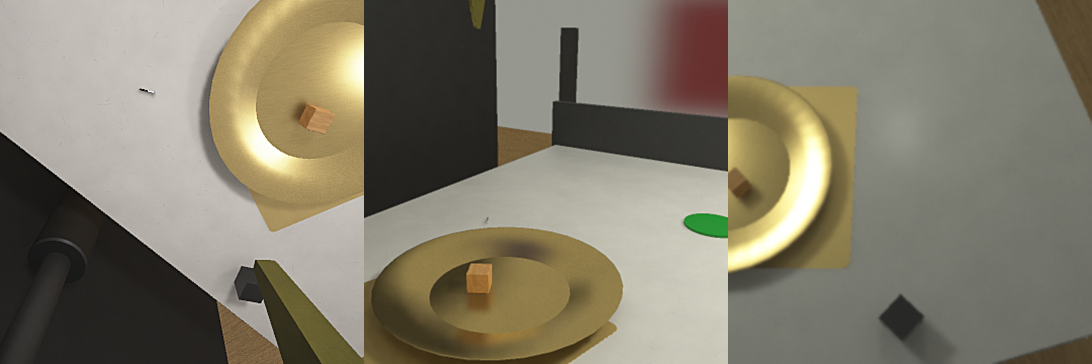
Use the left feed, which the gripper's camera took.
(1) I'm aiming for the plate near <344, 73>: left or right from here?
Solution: right
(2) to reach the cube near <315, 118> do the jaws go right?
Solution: Yes.
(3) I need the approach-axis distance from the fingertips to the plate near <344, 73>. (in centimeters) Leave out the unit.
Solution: 26.9
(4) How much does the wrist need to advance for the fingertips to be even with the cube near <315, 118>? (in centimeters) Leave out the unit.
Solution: 24.7
